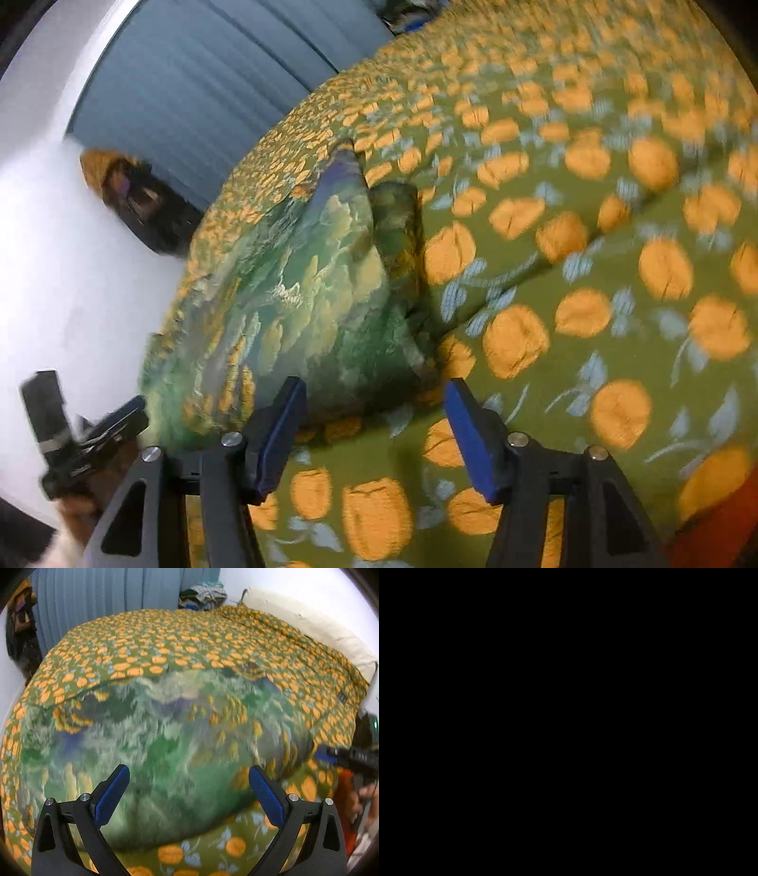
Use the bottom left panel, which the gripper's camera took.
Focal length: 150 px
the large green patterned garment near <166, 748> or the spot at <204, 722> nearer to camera The large green patterned garment near <166, 748> is in front.
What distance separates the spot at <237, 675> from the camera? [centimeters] About 30.1 centimeters from the camera.
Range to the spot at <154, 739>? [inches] It's about 7.0 inches away.
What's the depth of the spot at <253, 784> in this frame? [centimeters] About 9.4 centimeters.
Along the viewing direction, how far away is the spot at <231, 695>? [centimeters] I'd estimate 24.7 centimeters.
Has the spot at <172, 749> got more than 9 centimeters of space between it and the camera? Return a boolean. true
